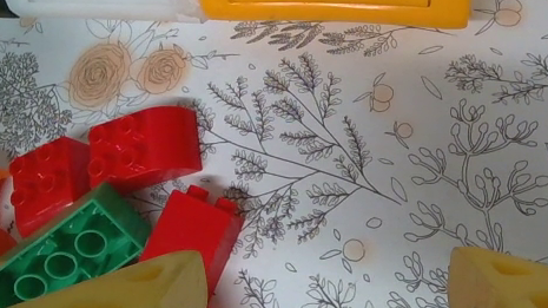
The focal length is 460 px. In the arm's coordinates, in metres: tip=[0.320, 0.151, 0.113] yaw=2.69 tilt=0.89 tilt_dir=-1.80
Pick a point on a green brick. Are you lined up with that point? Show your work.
Green brick: pixel (59, 255)
Going straight down, the gripper lands at: (392, 285)
Error right in the image ≈ -0.139 m
Error up in the image ≈ 0.014 m
Image right, in the arm's axes = (cos(yaw), sin(yaw)) = (cos(2.69), sin(2.69)) = (-0.900, 0.436)
Image up, in the arm's axes = (-sin(yaw), cos(yaw)) = (-0.436, -0.900)
Move = error right × image right + error up × image up = -0.139 × (-0.900, 0.436) + 0.014 × (-0.436, -0.900) = (0.119, -0.073) m
Goal = tip + move = (0.320, 0.151) + (0.119, -0.073) = (0.439, 0.078) m
Length of the move = √(0.119² + (-0.073)²) = 0.140 m
Lined up (within 0.02 m)? 0.140 ≥ 0.02, so no
